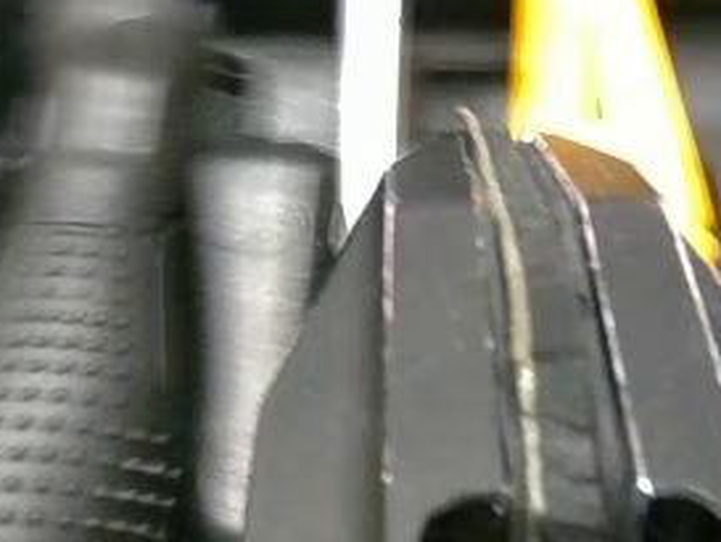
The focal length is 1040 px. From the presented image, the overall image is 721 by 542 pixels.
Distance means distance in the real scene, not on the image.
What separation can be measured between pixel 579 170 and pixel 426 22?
52 millimetres

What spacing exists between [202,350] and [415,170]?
0.100ft

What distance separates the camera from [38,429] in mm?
92

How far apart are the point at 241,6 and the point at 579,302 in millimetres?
75

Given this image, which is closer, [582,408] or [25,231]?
[582,408]

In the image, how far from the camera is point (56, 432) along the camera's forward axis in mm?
92

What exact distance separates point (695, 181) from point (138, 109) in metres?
0.058

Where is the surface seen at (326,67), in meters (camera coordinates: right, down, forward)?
(-0.004, -0.025, 0.124)

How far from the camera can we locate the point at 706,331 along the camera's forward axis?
6.3cm

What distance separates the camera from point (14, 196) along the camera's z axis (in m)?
0.104

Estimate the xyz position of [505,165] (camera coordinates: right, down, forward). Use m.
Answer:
(0.011, -0.008, 0.079)

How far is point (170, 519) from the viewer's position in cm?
9.0

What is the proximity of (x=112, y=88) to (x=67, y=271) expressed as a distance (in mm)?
22

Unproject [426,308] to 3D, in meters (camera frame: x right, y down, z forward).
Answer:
(0.004, 0.002, 0.065)

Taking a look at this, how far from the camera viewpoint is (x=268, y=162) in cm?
10.9

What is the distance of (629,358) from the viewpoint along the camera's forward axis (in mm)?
61

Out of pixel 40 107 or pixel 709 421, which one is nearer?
pixel 709 421

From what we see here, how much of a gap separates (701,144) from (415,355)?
6.7 centimetres

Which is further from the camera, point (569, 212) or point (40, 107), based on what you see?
point (40, 107)

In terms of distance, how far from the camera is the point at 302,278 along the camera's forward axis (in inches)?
3.98

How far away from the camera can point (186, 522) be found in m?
0.091
